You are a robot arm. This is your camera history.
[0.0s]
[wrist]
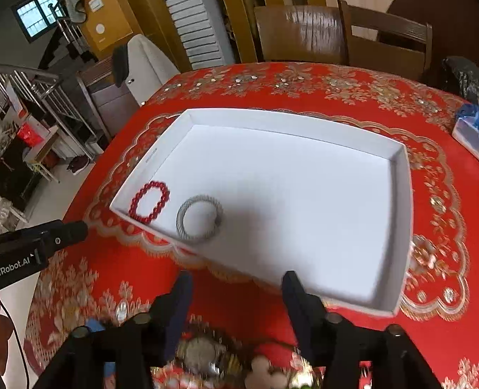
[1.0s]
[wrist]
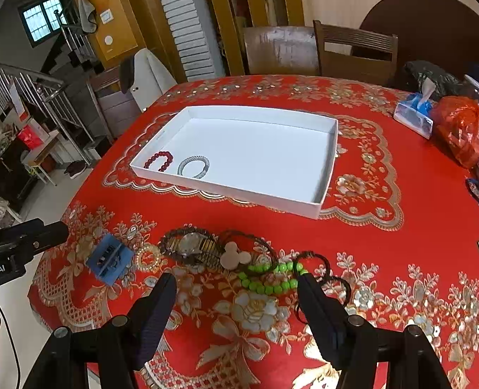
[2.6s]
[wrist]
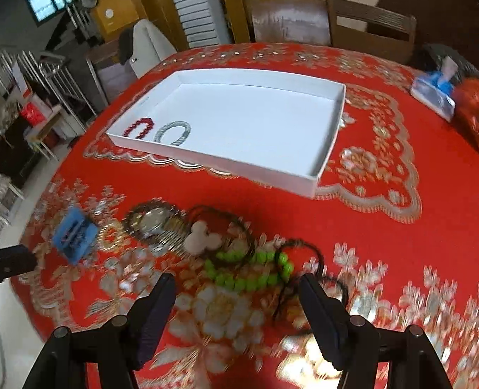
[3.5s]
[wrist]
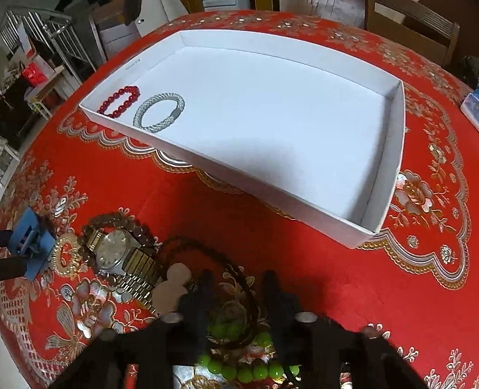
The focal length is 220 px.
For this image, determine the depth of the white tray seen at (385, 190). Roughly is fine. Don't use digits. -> Twelve centimetres.
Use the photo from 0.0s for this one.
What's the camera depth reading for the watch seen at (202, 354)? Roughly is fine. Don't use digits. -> Fifteen centimetres.
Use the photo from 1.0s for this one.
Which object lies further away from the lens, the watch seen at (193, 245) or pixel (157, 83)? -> Pixel (157, 83).
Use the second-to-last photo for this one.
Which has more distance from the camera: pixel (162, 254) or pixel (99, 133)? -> Pixel (99, 133).
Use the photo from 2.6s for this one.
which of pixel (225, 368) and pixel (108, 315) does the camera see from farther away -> Pixel (108, 315).
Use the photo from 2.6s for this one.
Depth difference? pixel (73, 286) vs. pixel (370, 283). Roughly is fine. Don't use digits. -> Four centimetres.
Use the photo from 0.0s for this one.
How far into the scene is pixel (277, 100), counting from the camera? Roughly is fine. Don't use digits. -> Thirty-seven centimetres.
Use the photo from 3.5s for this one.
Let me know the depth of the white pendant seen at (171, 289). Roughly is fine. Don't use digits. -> Twelve centimetres.
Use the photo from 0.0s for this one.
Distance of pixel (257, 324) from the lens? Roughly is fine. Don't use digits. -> Seventeen centimetres.
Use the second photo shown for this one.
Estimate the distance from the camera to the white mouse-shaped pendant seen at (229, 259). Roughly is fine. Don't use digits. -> Twenty-five centimetres.
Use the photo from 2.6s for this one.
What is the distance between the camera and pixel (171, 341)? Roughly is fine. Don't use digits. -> Sixteen centimetres.
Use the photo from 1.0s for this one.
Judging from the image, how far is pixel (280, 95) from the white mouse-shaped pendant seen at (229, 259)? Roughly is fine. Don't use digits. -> Forty-five centimetres.
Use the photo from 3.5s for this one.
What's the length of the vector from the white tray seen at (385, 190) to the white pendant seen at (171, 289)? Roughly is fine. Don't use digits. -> Fifteen centimetres.
